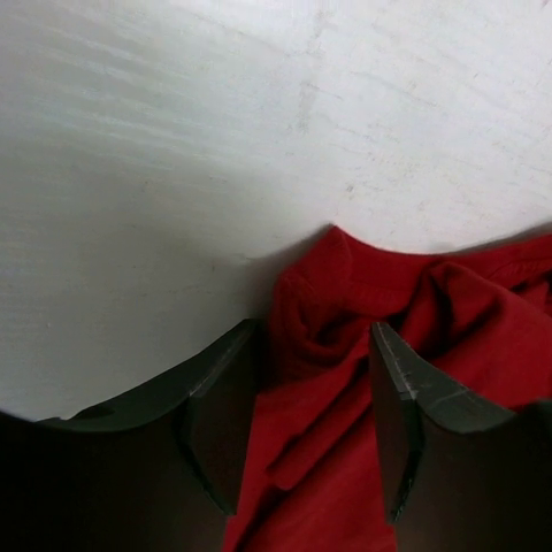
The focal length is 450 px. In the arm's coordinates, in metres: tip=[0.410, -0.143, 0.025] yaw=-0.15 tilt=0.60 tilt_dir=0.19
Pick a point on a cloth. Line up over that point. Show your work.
Cloth: at (492, 315)
Going straight down, the gripper lands at: (303, 319)
Gap right in the image ~ 0.082 m
Gap up in the image ~ -0.026 m
Image right, in the arm's axes = (cos(yaw), sin(yaw)) = (cos(-0.15), sin(-0.15)) = (0.989, -0.149)
Image up, in the arm's axes = (-sin(yaw), cos(yaw)) = (0.149, 0.989)
Move = gap right * image right + gap up * image up = 0.082 * (0.989, -0.149) + (-0.026) * (0.149, 0.989) = (0.077, -0.038) m
Goal = tip + move = (0.410, -0.143) + (0.077, -0.038) = (0.487, -0.181) m
Distance to move = sqrt(0.077**2 + (-0.038)**2) = 0.086 m
Lined up already (within 0.02 m)? 0.086 >= 0.02, so no
